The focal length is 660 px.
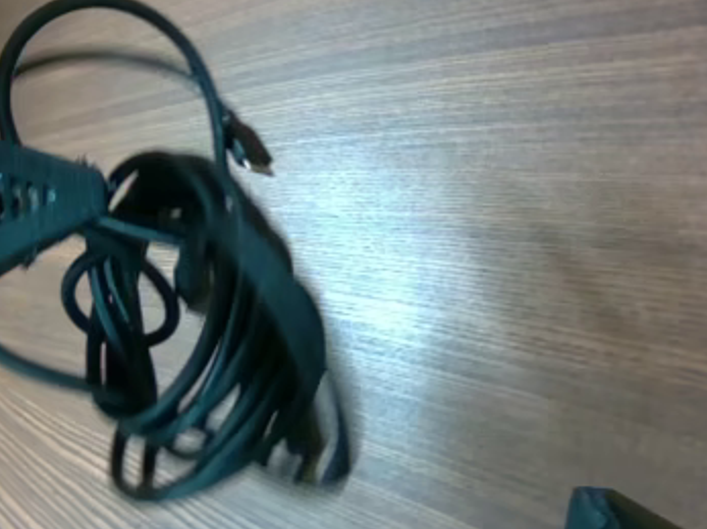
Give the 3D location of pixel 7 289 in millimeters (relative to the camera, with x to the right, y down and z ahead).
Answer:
(-330, 24, 596)

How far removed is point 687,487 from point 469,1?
0.859ft

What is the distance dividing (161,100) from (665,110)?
36.9 cm

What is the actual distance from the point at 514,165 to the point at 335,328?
12.8 cm

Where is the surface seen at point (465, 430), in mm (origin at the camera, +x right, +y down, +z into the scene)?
(51, 78, 315)

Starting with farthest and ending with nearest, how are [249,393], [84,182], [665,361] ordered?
[665,361] > [84,182] > [249,393]

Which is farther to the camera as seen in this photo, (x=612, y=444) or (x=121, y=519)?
(x=121, y=519)

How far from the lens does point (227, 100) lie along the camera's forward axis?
47.3 centimetres

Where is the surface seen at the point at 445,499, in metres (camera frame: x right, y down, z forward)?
(0.042, 0.110, 0.312)

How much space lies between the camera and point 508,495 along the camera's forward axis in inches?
11.70

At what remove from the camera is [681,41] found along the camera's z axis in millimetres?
303

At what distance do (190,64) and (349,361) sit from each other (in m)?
0.281

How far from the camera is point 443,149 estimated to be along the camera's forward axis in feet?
1.180

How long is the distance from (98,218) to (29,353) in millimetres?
418

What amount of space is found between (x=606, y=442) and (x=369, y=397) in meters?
0.116

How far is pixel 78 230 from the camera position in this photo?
7.71 inches

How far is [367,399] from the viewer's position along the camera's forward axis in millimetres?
349

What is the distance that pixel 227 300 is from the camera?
0.176 metres

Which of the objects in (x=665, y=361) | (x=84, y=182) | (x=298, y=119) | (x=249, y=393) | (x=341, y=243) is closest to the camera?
(x=249, y=393)

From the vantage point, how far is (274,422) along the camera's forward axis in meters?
0.174

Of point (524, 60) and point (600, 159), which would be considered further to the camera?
point (524, 60)

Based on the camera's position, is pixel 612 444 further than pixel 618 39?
No

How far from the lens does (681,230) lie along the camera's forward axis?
285 mm
